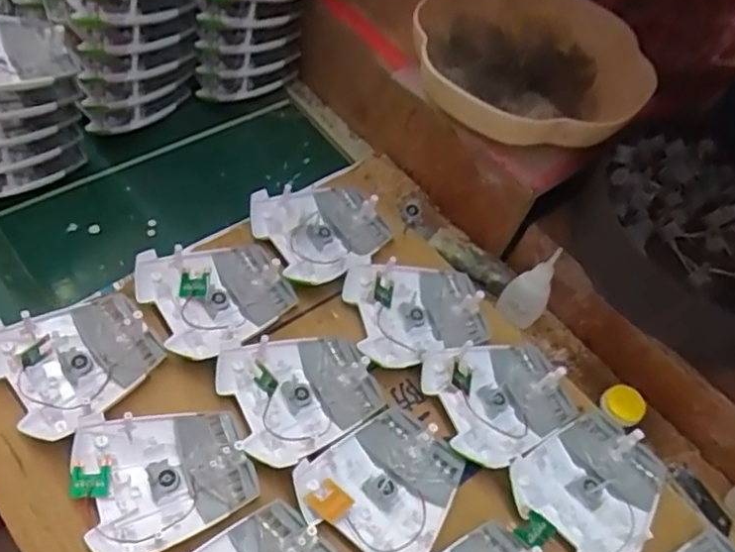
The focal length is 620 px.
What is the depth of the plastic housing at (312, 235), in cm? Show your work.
Edge pixels: (252, 233), (392, 233)
Actual size: about 12.1 cm
Size in pixels = 392 - 252 = 140 px
Distance = focal length * actual size / size in pixels = 620 * 12.1 / 140 = 53.6 cm
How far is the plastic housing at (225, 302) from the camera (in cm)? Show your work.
Edge pixels: (136, 300), (297, 300)
Actual size: about 12.7 cm
Size in pixels = 297 - 136 = 161 px
Distance = focal length * actual size / size in pixels = 620 * 12.7 / 161 = 48.9 cm
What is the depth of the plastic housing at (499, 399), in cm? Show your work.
Edge pixels: (423, 392), (567, 393)
Actual size: about 10.9 cm
Size in pixels = sqrt((567 - 423)^2 + (393 - 392)^2) = 144 px
Distance = focal length * actual size / size in pixels = 620 * 10.9 / 144 = 46.9 cm
